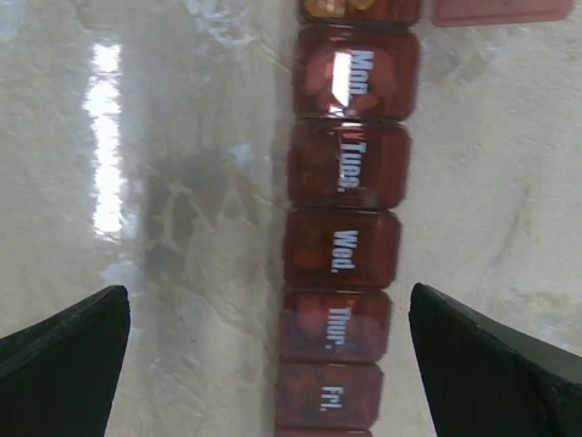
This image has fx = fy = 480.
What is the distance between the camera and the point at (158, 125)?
approximately 17.0 cm
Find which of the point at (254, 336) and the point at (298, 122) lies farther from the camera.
the point at (254, 336)
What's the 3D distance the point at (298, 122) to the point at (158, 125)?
approximately 5.2 cm
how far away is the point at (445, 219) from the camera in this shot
approximately 19.1 cm
